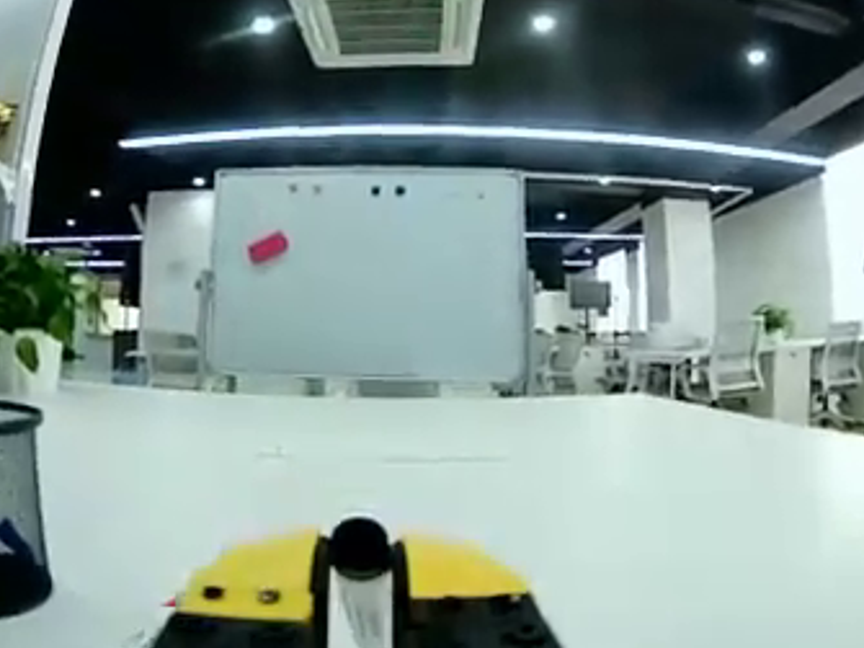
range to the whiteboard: 58.6 inches
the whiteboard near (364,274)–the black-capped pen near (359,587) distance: 54.3 inches
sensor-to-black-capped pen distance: 4.4 inches
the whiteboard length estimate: 35.7 inches
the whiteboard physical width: 23.1 inches
